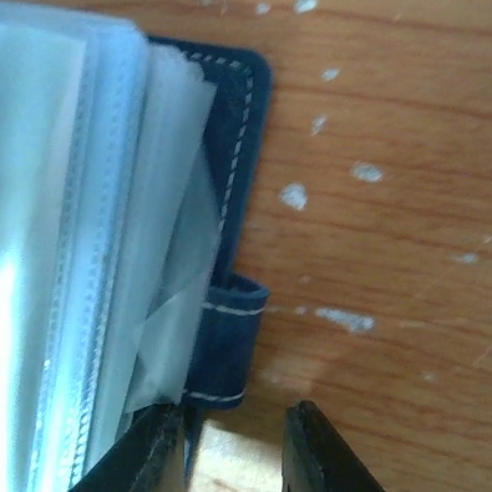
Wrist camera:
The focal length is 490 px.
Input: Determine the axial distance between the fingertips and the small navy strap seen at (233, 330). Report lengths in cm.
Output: Approx. 0.6 cm.
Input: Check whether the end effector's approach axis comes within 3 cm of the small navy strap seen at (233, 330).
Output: Yes.
